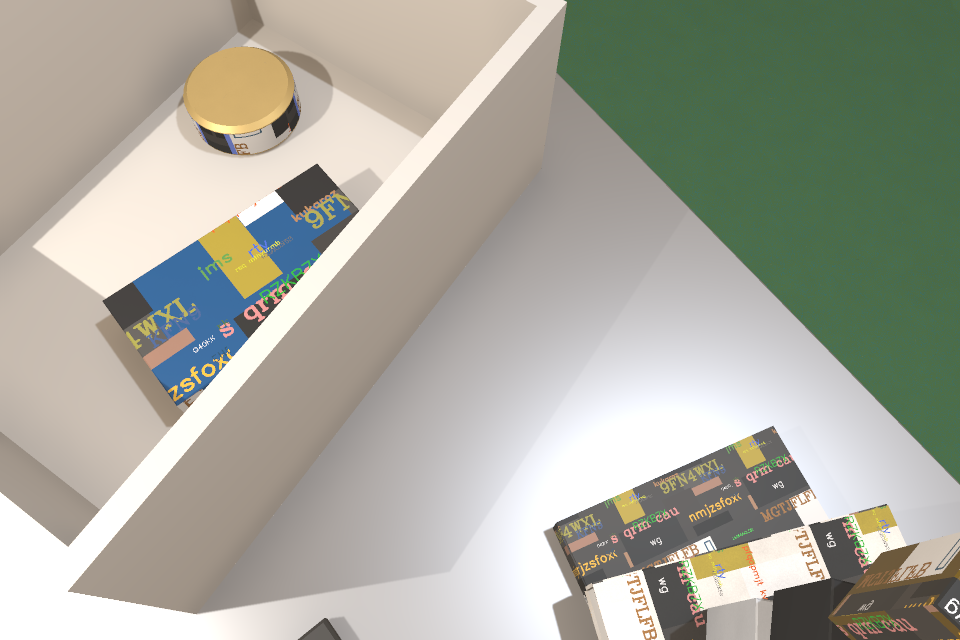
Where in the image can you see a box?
[228,283]

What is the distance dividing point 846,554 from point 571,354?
0.211 metres

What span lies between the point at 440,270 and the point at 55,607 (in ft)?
1.051

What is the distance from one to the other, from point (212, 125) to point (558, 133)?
269 mm

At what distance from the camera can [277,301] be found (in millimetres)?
517

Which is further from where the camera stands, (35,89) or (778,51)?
(778,51)

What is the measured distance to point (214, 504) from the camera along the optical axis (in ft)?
1.340

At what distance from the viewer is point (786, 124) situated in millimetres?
1638

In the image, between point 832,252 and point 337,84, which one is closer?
point 337,84

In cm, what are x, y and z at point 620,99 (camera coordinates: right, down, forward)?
(30.1, -47.2, 165.7)

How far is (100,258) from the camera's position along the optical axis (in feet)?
1.879

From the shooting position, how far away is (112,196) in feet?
1.950

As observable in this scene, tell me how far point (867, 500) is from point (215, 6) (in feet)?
2.000

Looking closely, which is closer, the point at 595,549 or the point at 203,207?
the point at 595,549

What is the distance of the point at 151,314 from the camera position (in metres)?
0.511

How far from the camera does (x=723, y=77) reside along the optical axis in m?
1.686

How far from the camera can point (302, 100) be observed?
2.082ft

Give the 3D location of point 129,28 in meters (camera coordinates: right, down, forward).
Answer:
(-0.254, -0.212, 0.562)
